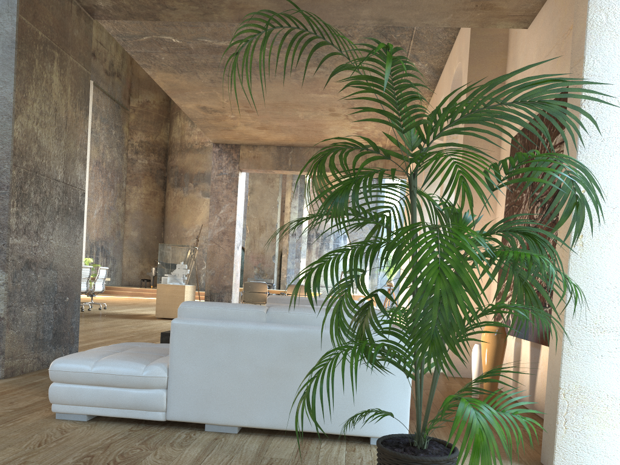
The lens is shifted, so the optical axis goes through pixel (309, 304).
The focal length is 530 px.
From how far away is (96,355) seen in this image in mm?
3138

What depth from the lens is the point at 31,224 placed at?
14.1ft

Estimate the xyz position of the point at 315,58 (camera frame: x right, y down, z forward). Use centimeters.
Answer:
(8, -324, 701)

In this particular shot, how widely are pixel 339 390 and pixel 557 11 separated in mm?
3391

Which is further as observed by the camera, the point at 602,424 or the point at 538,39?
the point at 538,39

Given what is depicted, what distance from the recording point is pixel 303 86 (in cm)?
801

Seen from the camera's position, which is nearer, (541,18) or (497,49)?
(541,18)

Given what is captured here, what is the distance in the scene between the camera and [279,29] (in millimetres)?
6272

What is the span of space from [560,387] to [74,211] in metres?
4.33

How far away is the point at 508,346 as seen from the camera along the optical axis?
4.75 m

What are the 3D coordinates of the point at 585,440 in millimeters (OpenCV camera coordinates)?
(1347, 666, 2604)

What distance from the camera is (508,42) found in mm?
5383

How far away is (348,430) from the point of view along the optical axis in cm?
291

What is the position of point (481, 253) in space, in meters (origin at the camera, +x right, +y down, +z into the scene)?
(0.50, -0.15, 1.56)

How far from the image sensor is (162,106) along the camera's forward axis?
26696 millimetres

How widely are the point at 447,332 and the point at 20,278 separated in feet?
12.2

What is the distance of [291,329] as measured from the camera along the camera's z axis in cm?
292

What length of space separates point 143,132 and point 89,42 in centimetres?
2267

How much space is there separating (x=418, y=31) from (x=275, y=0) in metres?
2.30

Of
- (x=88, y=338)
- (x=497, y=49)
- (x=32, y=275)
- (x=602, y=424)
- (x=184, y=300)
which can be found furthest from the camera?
(x=184, y=300)

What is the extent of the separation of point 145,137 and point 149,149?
0.60 meters

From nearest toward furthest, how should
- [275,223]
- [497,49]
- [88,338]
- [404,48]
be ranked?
[497,49]
[404,48]
[88,338]
[275,223]

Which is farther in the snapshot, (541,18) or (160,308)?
(160,308)
